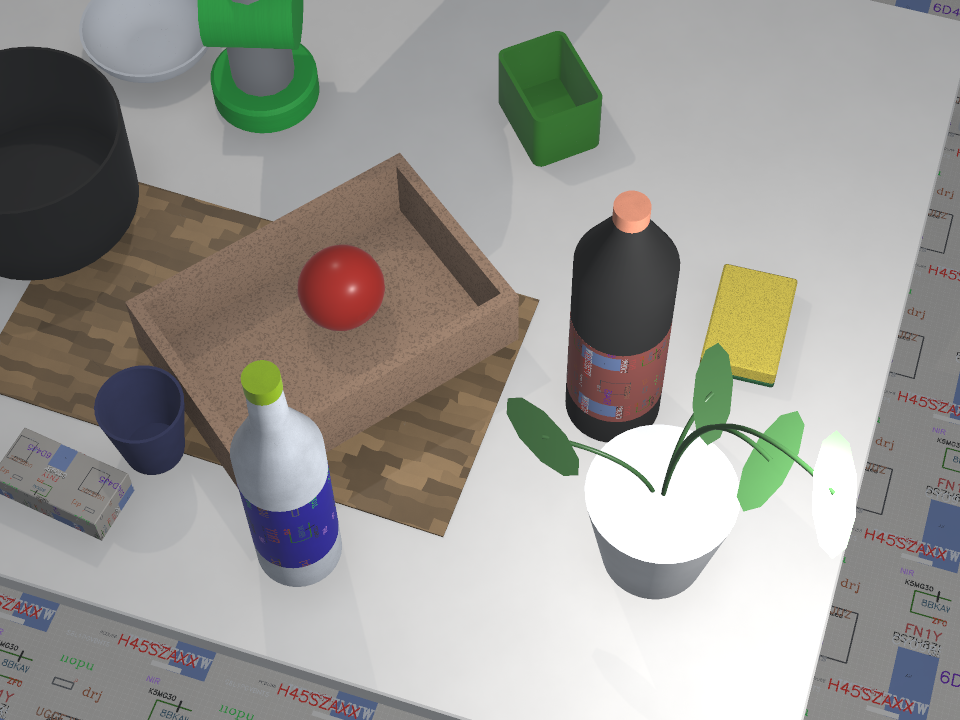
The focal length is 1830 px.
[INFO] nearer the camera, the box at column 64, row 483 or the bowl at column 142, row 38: The box
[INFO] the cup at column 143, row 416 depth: 1.68 m
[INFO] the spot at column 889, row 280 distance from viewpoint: 1.77 m
